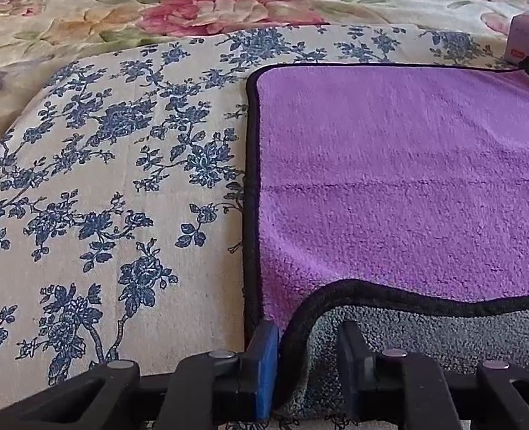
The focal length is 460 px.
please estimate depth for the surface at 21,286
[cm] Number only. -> 22.1
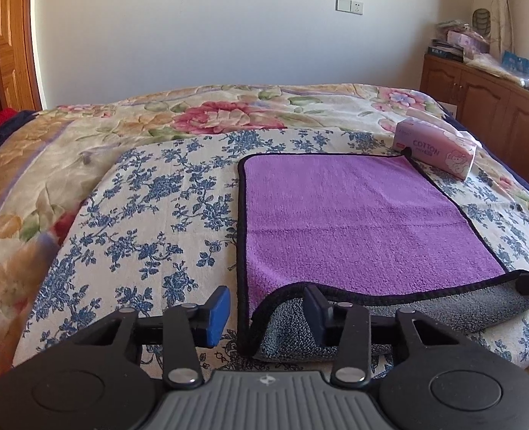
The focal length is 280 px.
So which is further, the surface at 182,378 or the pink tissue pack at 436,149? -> pink tissue pack at 436,149
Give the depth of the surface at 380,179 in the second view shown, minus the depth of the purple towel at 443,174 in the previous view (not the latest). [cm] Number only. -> 10.4
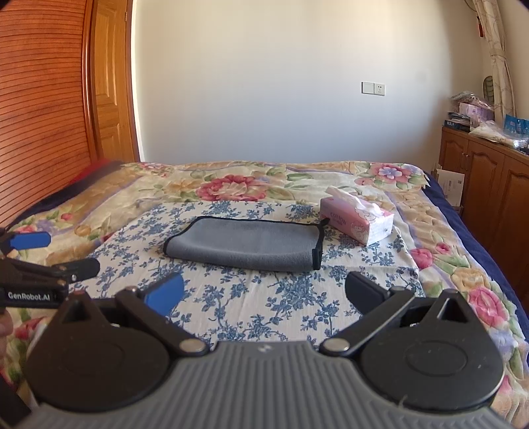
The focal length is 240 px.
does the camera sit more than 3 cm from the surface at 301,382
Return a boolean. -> True
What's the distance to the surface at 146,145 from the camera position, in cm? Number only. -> 196.5
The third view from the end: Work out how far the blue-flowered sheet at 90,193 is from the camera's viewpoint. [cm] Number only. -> 28.0
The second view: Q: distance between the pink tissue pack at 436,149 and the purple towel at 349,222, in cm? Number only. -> 27.6
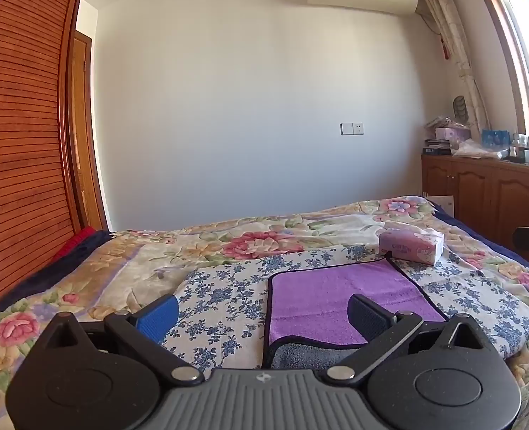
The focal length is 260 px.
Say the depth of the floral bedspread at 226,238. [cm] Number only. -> 96.4
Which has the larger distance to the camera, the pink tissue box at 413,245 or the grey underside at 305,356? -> pink tissue box
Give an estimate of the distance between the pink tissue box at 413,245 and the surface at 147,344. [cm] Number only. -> 61.0
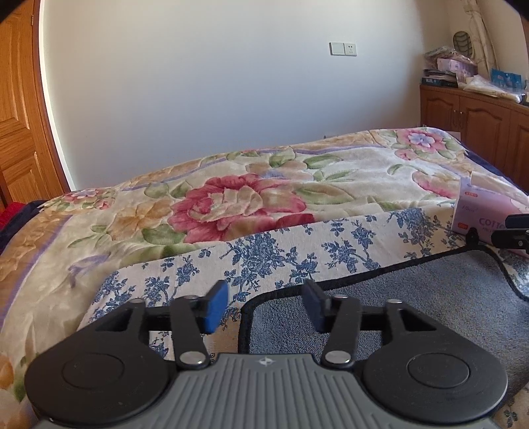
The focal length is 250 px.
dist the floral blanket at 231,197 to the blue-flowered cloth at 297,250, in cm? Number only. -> 24.8
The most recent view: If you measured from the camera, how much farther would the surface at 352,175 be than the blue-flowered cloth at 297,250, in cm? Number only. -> 21.8
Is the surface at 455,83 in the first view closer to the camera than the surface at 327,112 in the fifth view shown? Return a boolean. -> True
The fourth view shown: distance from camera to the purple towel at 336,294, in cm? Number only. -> 45.9
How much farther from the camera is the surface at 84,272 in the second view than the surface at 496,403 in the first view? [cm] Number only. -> 15.2
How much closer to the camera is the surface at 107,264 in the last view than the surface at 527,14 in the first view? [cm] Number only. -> 7.6
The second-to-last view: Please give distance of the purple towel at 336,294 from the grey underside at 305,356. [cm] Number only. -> 19.7
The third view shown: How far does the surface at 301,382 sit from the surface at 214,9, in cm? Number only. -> 211.4
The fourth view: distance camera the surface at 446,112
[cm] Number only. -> 169.6
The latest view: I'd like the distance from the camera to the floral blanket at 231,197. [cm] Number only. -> 49.8
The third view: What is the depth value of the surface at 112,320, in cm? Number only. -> 7.4
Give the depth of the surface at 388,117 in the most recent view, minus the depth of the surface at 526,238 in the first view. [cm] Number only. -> 113.8
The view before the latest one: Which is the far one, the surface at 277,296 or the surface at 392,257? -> surface at 392,257
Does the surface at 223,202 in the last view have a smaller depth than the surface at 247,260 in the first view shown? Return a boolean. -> False
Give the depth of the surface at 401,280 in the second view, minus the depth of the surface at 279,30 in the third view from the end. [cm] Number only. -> -114.6
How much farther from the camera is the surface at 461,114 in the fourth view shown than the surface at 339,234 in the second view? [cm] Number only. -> 128.6
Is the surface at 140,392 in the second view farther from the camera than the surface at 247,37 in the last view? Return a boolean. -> False
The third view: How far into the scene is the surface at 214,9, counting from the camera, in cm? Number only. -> 134.2
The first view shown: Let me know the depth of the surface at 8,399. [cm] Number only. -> 17.0
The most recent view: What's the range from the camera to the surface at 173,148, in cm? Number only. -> 135.5
